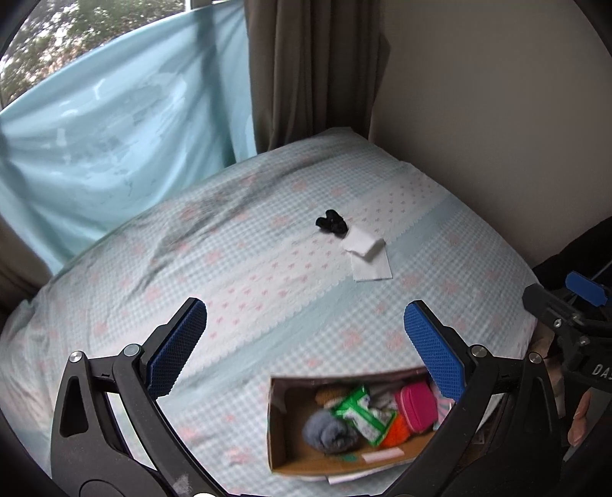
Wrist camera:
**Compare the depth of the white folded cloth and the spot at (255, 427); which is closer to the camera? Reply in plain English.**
The spot at (255, 427) is closer to the camera.

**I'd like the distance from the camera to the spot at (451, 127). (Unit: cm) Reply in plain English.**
It's about 69.9 cm away.

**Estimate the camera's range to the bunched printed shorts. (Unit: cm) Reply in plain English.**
This photo doesn't show any bunched printed shorts.

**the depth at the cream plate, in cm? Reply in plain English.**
I can't answer that: there isn't a cream plate in the photo.

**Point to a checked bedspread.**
(230, 291)

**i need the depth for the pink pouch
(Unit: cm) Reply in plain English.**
Roughly 29.4 cm.

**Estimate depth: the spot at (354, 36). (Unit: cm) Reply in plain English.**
It's 69.9 cm away.

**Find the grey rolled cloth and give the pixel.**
(329, 430)

